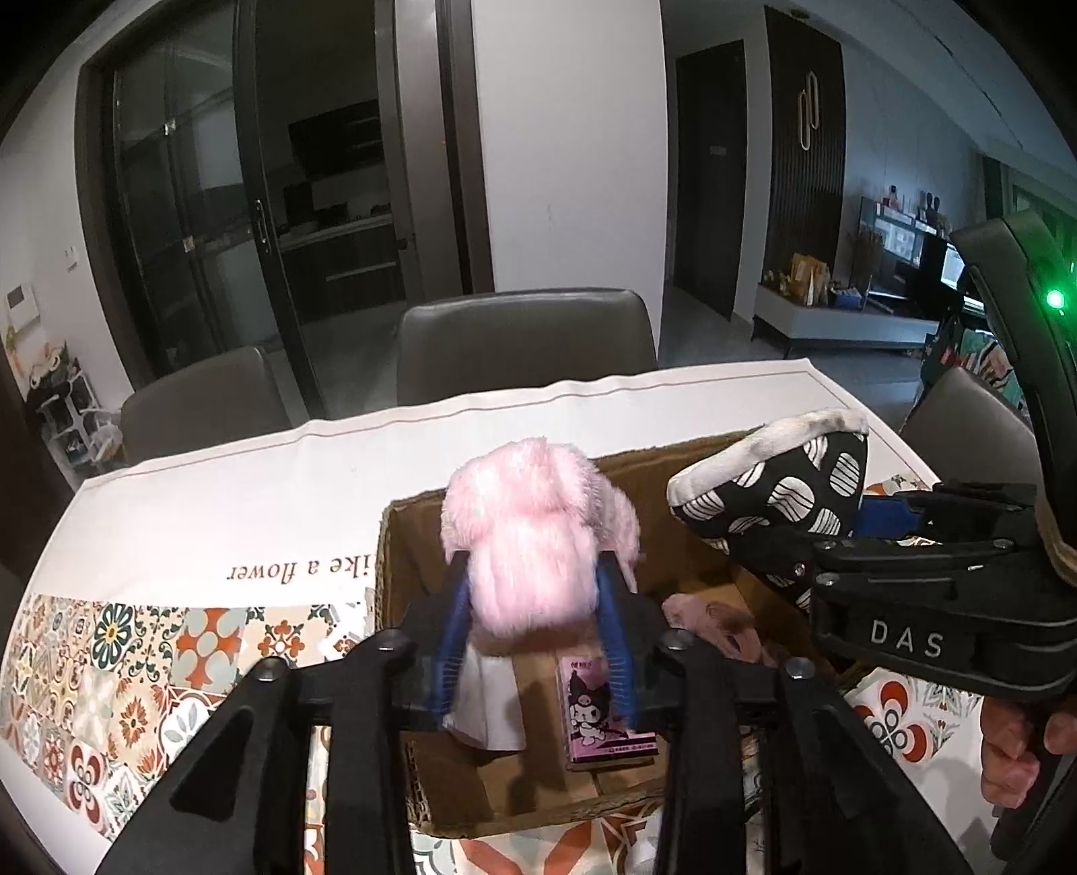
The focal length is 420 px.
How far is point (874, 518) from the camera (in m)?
0.129
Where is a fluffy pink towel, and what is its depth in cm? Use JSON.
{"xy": [532, 509], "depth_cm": 10.6}
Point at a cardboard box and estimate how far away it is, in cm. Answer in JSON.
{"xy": [506, 788], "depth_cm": 18.8}
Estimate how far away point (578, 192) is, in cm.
106.4
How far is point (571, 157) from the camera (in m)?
0.988
